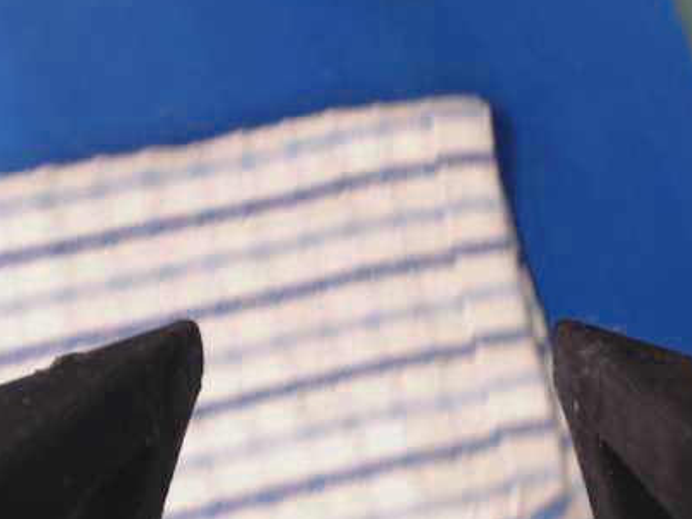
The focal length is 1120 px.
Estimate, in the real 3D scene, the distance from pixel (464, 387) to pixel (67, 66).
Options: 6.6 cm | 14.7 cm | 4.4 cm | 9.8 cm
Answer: 14.7 cm
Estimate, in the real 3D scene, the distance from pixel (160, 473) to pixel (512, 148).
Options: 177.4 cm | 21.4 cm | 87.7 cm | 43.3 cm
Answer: 21.4 cm
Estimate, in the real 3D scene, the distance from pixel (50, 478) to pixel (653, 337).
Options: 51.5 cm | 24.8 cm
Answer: 24.8 cm
